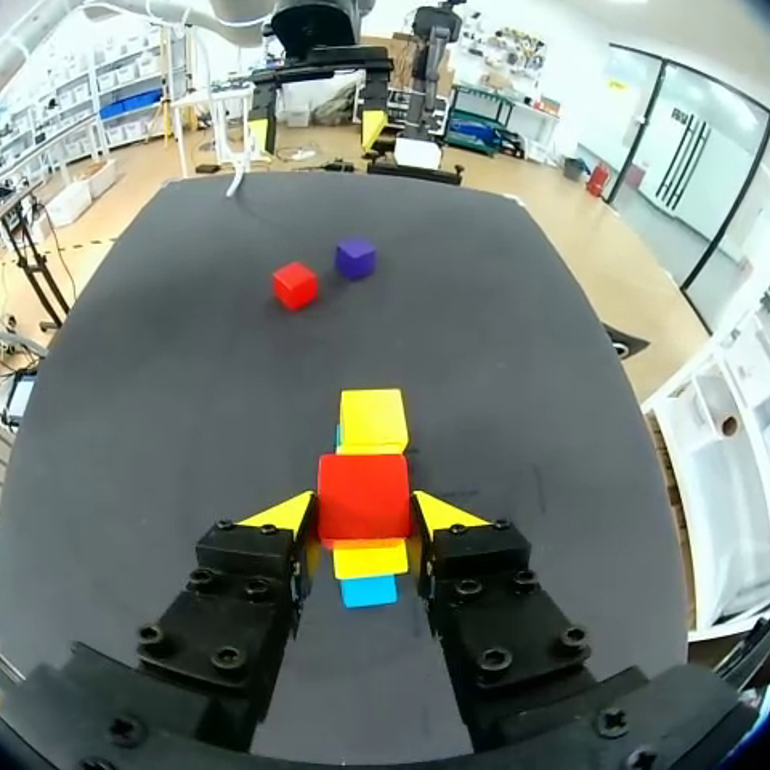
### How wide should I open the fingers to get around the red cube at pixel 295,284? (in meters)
About 0.039 meters.

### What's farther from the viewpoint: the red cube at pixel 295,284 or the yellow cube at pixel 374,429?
The red cube.

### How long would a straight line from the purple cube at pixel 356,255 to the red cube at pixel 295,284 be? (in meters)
About 0.075 meters.

